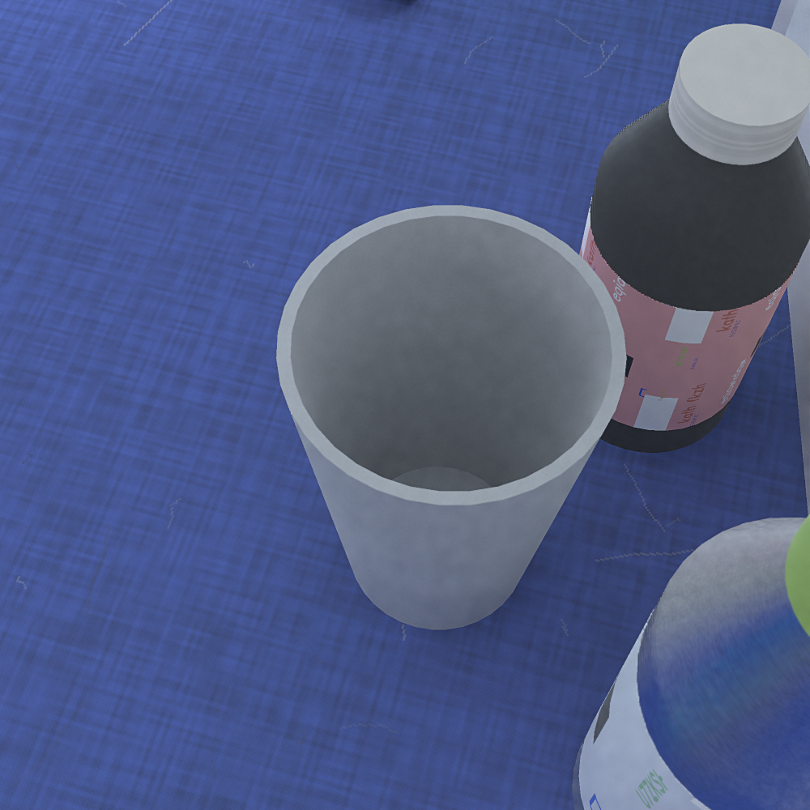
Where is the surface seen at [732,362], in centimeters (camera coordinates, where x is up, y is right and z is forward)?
(1.2, 8.9, 33.8)

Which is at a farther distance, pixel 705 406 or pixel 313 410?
pixel 705 406

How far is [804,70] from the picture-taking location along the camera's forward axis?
27.5 cm

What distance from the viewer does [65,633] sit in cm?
35.1

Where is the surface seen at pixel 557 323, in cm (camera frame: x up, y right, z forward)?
(1.9, 3.6, 29.3)

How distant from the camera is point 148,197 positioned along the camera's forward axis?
0.424 m

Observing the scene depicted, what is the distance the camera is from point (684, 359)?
32.9cm

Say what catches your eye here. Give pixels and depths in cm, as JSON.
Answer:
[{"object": "cup", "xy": [448, 399], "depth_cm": 34.2}]

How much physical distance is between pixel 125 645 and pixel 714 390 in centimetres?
18.1

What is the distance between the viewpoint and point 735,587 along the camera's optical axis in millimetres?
209

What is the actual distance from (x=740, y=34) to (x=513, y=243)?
0.069 metres

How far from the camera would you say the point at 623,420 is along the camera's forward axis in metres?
0.365

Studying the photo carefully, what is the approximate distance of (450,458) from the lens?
1.204 ft

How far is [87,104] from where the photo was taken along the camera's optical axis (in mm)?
444

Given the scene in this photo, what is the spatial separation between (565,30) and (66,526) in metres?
0.256

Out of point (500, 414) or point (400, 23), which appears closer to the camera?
point (500, 414)

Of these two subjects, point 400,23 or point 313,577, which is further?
point 400,23

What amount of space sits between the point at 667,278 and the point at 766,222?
2.6 cm
